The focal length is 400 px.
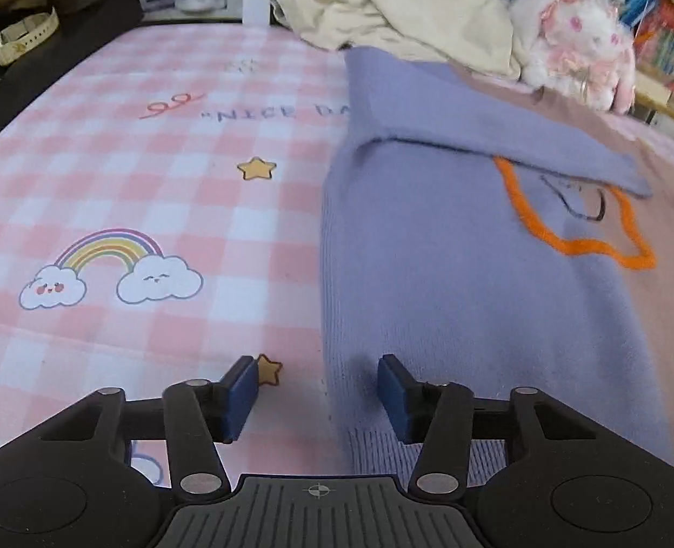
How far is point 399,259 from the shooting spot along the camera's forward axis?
0.211 meters

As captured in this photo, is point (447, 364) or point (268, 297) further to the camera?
point (268, 297)

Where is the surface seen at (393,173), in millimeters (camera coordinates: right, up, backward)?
(37, 65, -257)

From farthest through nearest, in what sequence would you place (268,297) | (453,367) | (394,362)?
(268,297), (453,367), (394,362)

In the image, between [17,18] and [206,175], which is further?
[17,18]

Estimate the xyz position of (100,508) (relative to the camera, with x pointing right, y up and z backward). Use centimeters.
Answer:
(-3.6, -3.7, -4.7)

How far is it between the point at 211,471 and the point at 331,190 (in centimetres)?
19.4

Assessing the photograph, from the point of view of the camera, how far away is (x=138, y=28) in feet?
1.471

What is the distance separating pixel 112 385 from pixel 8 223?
0.149 m

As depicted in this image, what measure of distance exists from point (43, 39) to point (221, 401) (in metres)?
0.487

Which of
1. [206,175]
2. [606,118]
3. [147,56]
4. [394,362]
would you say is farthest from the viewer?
[606,118]

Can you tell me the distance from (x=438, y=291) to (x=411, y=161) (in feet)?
0.364

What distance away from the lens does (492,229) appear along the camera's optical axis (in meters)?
0.236

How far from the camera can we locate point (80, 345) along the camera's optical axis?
0.522ft

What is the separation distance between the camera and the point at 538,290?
0.687 feet

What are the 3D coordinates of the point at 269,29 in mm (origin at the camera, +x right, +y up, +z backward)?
(-86, 321, -456)

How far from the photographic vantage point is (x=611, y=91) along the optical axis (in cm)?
43.7

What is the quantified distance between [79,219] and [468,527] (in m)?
0.247

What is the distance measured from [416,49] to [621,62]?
30.3 cm

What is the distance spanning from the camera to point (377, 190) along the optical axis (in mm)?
245

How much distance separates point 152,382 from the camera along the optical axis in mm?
155

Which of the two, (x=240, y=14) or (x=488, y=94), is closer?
(x=488, y=94)

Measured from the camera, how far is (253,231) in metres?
0.220
